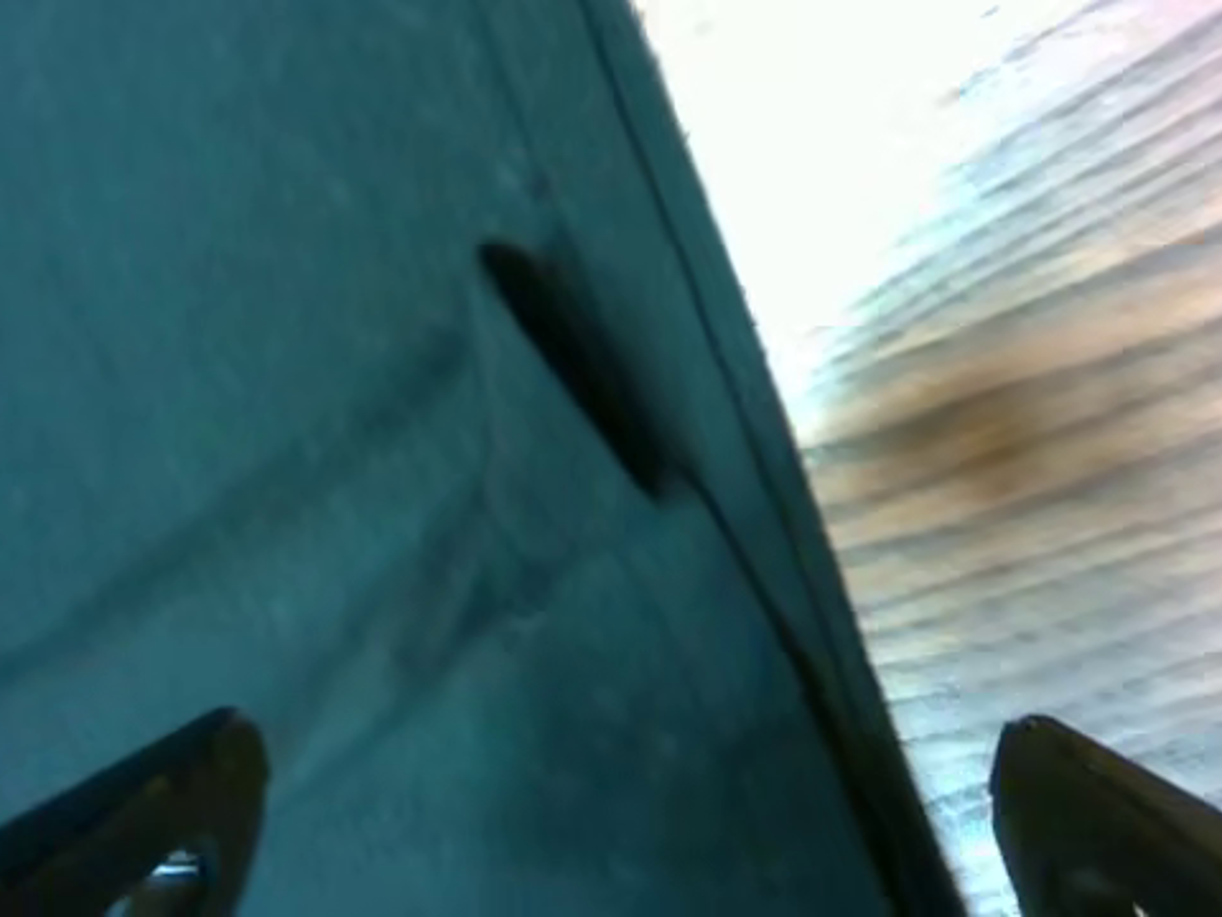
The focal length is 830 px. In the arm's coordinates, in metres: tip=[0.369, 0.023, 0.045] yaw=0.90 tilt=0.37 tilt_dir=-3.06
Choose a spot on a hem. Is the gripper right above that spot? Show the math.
Hem: at (711, 485)
Going straight down, the gripper lands at: (706, 606)
Error right in the picture ≈ 0.000 m
Error up in the picture ≈ 0.022 m
Picture right, in the arm's axes = (cos(yaw), sin(yaw)) = (cos(0.90), sin(0.90)) = (0.622, 0.783)
Picture up, in the arm's axes = (-sin(yaw), cos(yaw)) = (-0.783, 0.622)
Move = error right · picture right + error up · picture up = 0.000 · (0.622, 0.783) + 0.022 · (-0.783, 0.622) = (-0.017, 0.014) m
Goal = tip + move = (0.369, 0.023) + (-0.017, 0.014) = (0.352, 0.037) m
Length of the move = √((-0.017)² + 0.014²) = 0.022 m
Lined up (within 0.02 m)? 0.022 ≥ 0.02, so no
